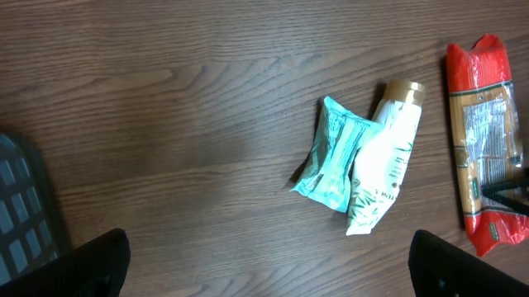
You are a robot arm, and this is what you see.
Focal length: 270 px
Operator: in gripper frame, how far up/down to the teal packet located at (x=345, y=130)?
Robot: down: 5.0 cm
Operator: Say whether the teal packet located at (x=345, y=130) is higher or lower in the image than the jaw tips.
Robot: higher
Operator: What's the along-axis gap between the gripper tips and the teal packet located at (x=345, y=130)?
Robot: 23.0 cm
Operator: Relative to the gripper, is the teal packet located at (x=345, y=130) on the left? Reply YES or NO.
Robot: NO
